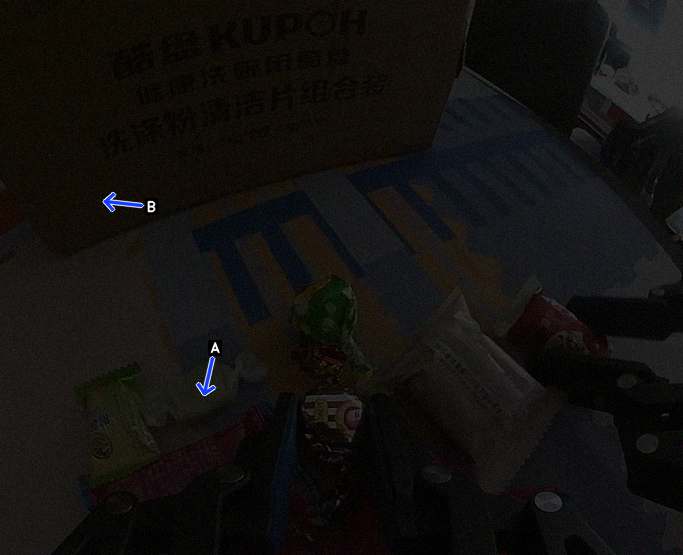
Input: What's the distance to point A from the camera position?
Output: 11.5 centimetres
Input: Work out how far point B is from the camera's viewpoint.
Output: 14.4 centimetres
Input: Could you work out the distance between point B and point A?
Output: 10.2 centimetres
